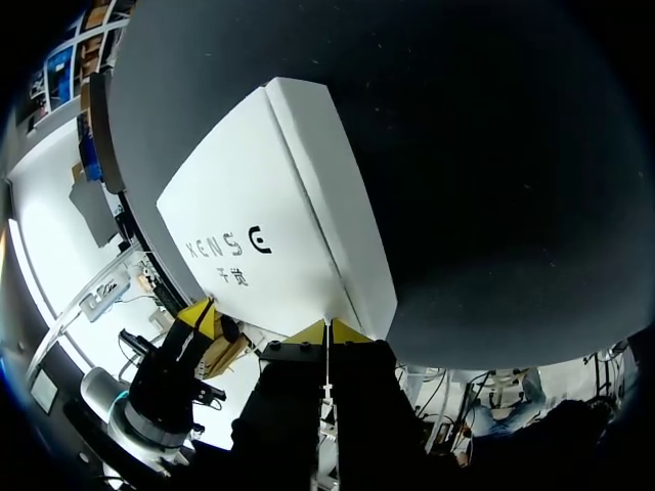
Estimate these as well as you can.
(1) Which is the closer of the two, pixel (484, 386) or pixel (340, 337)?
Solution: pixel (340, 337)
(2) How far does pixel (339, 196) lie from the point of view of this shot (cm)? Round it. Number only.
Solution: 8
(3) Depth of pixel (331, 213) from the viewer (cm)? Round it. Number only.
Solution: 8
